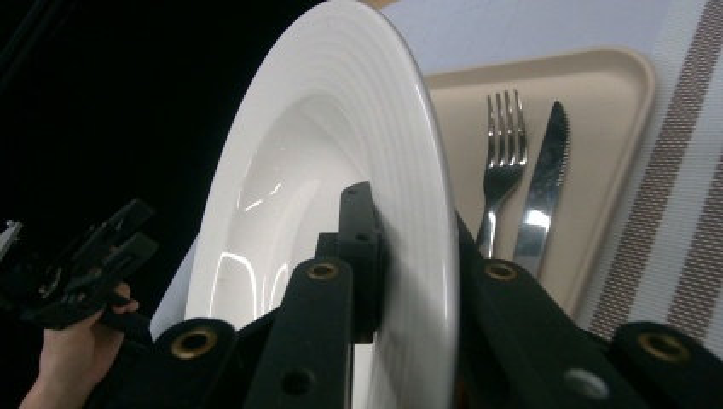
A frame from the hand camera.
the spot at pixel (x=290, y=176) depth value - 19.3 centimetres
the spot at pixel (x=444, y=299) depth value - 6.7 centimetres
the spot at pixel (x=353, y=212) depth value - 8.8 centimetres
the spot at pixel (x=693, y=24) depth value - 17.6 centimetres
